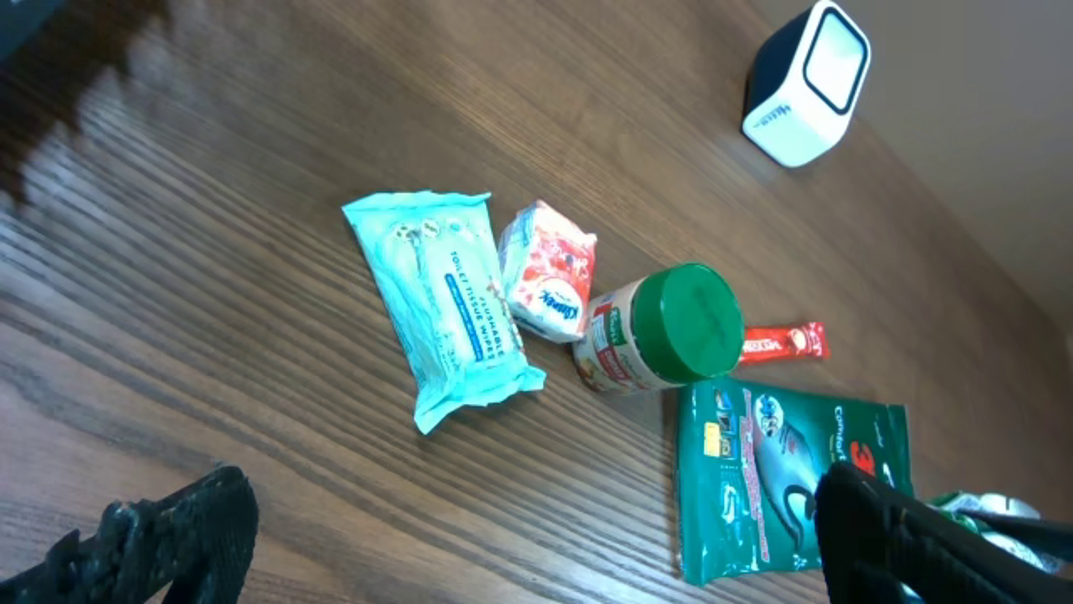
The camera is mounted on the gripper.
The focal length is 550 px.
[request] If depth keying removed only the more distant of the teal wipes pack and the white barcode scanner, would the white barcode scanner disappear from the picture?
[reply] yes
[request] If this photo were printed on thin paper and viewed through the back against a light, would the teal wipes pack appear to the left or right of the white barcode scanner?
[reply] right
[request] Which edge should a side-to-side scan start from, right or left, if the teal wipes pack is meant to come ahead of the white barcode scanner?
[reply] left
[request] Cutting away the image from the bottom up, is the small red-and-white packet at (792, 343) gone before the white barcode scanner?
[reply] yes
